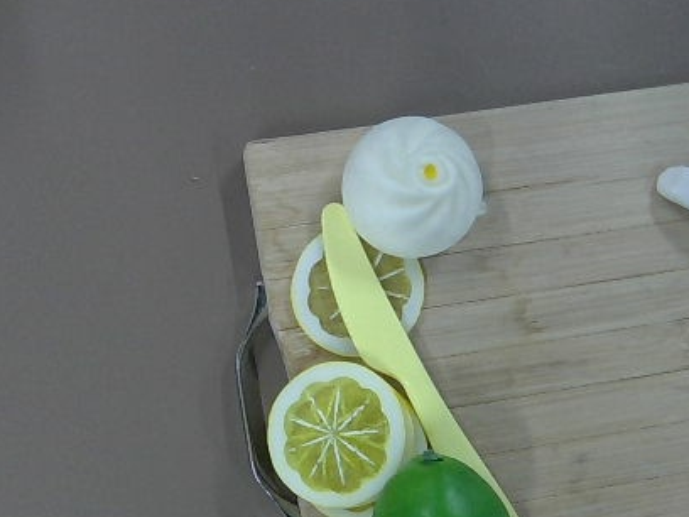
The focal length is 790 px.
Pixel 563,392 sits 35.6 centimetres from the camera.
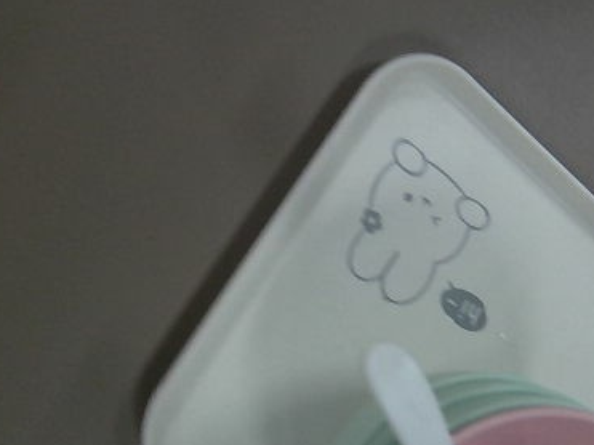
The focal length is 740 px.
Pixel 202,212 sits 30.8 centimetres from the camera.
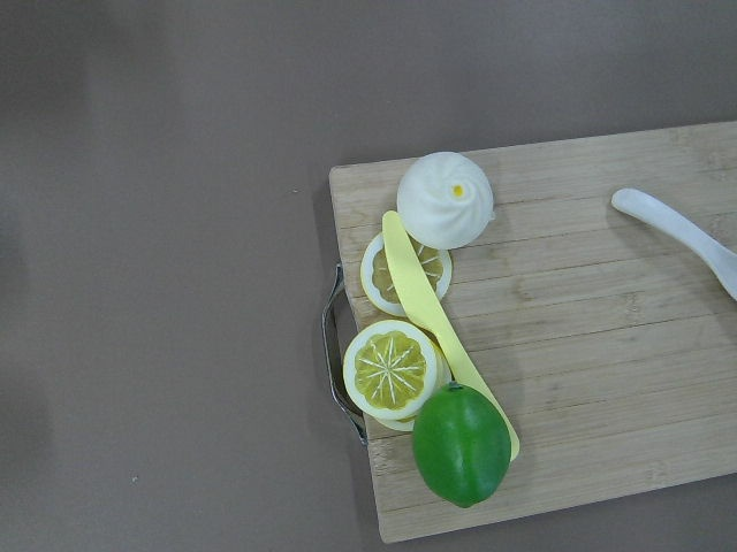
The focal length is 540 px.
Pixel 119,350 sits 33.8 centimetres from the camera.
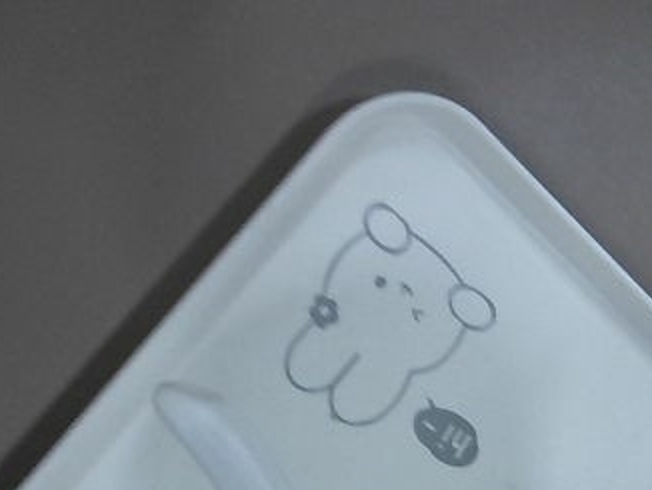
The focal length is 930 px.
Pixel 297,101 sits 28.6 centimetres from the camera.
